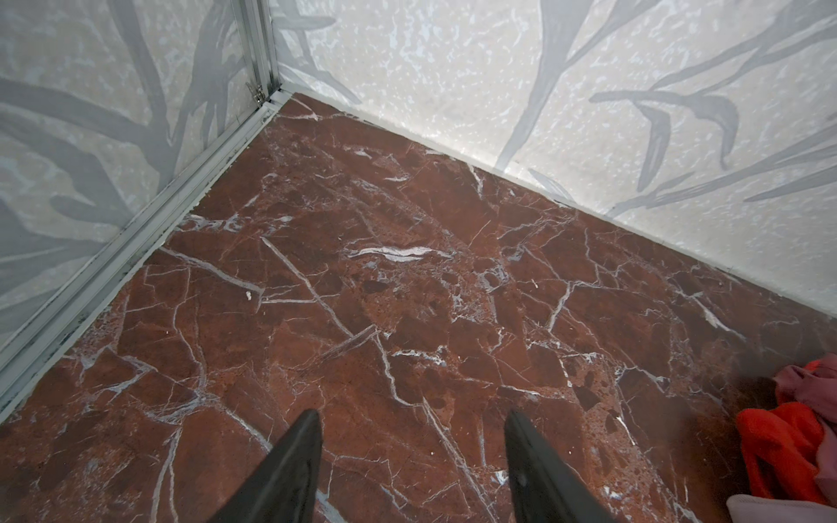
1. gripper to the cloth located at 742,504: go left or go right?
From what I can see, right.
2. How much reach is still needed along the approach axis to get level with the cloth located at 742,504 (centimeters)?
About 9.1 cm.
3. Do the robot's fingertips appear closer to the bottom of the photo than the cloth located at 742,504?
No.
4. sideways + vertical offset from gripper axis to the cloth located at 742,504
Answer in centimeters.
Move 31.9 cm right and 23.9 cm down.
